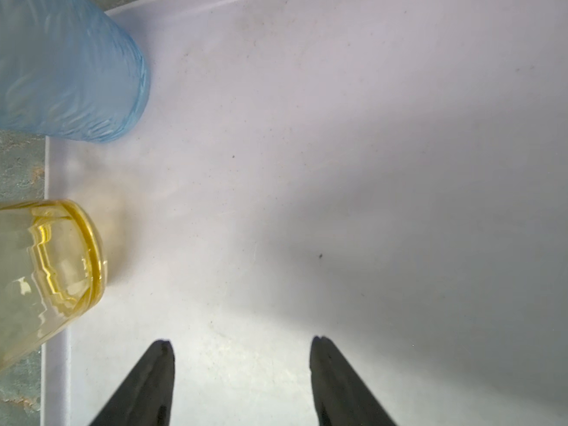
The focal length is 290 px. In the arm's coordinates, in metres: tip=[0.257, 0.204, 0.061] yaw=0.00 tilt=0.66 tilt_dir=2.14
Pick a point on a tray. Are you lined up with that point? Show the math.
Tray: pixel (384, 175)
Going straight down, the gripper lands at: (278, 305)
Offset right in the image ~ 0.049 m
Offset up in the image ~ 0.058 m
Image right, in the arm's axes = (cos(yaw), sin(yaw)) = (cos(0.00), sin(0.00)) = (1.000, 0.000)
Image up, in the arm's axes = (-sin(yaw), cos(yaw)) = (0.000, 1.000)
Move = offset right * image right + offset up * image up = 0.049 * (1.000, 0.000) + 0.058 * (0.000, 1.000) = (0.049, 0.058) m
Target = tip + move = (0.257, 0.204) + (0.049, 0.058) = (0.306, 0.262) m
Distance to move = sqrt(0.049**2 + 0.058**2) = 0.076 m
Lined up (within 0.02 m)? 0.076 >= 0.02, so no
